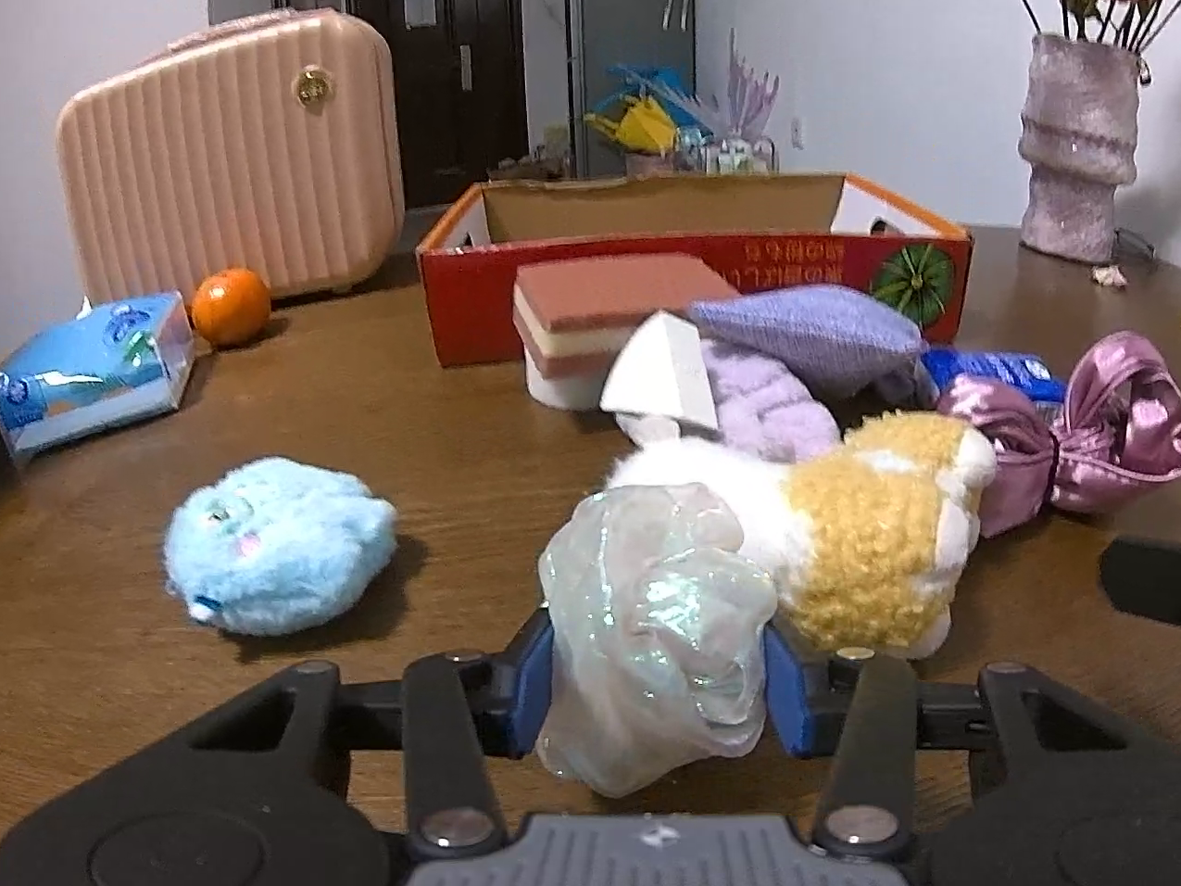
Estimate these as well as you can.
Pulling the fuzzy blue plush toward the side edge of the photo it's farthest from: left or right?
Right.
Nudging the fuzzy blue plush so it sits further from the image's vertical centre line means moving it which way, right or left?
Left.
